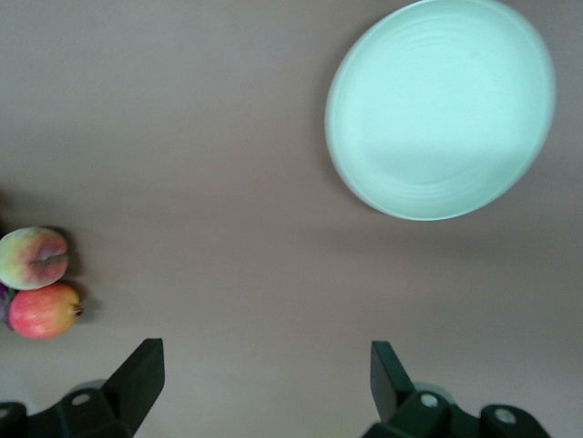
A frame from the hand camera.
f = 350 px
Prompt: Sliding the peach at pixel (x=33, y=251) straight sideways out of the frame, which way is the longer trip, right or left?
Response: right

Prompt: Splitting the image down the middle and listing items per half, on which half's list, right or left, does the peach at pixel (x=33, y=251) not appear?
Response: right

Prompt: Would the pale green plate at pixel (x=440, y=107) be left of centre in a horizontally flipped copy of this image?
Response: yes

